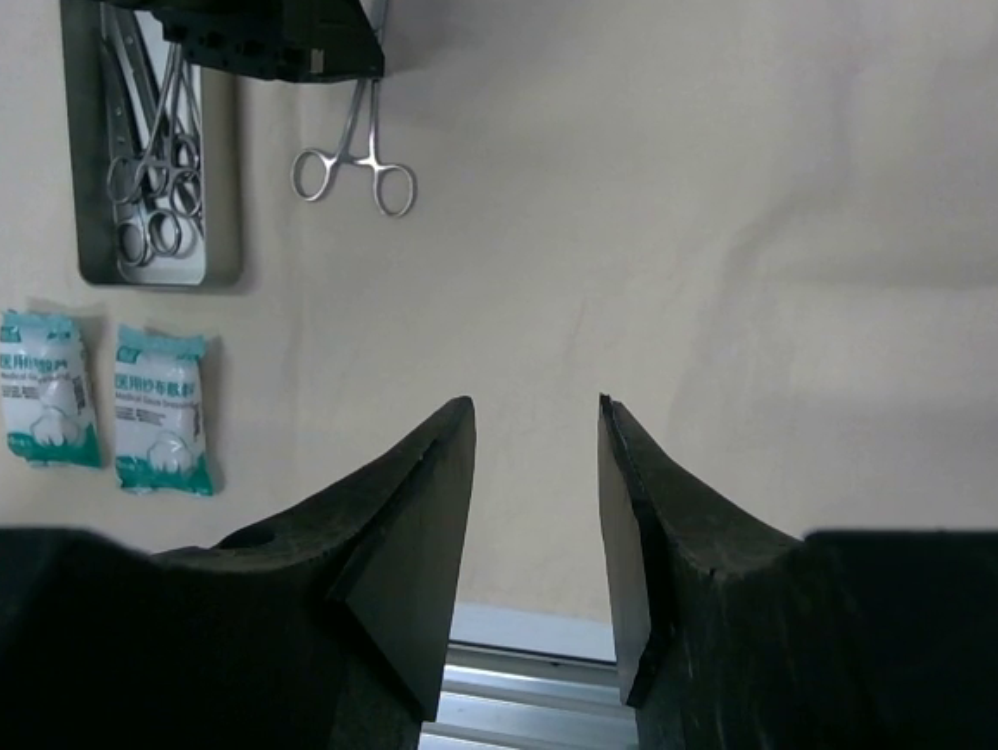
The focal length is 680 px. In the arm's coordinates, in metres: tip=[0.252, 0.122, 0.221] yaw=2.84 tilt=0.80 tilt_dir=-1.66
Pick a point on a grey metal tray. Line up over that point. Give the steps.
Grey metal tray: pixel (211, 261)
Going straight down, the gripper lands at: (638, 327)
Gap right in the picture ≈ -0.237 m
Gap up in the picture ≈ 0.033 m
Picture right, in the arm's axes = (cos(yaw), sin(yaw)) = (cos(2.84), sin(2.84)) = (-0.955, 0.297)
Picture up, in the arm's axes = (-sin(yaw), cos(yaw)) = (-0.297, -0.955)
Move = gap right × picture right + gap up × picture up = -0.237 × (-0.955, 0.297) + 0.033 × (-0.297, -0.955) = (0.217, -0.102) m
Target = tip + move = (0.252, 0.122) + (0.217, -0.102) = (0.469, 0.020) m
Length of the move = √(0.217² + (-0.102)²) = 0.240 m
Already lined up (within 0.02 m)? 0.240 ≥ 0.02, so no
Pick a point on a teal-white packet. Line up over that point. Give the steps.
Teal-white packet: pixel (157, 379)
Going straight down, the gripper lands at: (638, 327)
Gap right in the picture ≈ -0.273 m
Gap up in the picture ≈ -0.035 m
Picture right, in the arm's axes = (cos(yaw), sin(yaw)) = (cos(2.84), sin(2.84)) = (-0.955, 0.297)
Picture up, in the arm's axes = (-sin(yaw), cos(yaw)) = (-0.297, -0.955)
Move = gap right × picture right + gap up × picture up = -0.273 × (-0.955, 0.297) + (-0.035) × (-0.297, -0.955) = (0.271, -0.048) m
Target = tip + move = (0.252, 0.122) + (0.271, -0.048) = (0.523, 0.074) m
Length of the move = √(0.271² + (-0.048)²) = 0.275 m
Already lined up (within 0.02 m)? 0.275 ≥ 0.02, so no
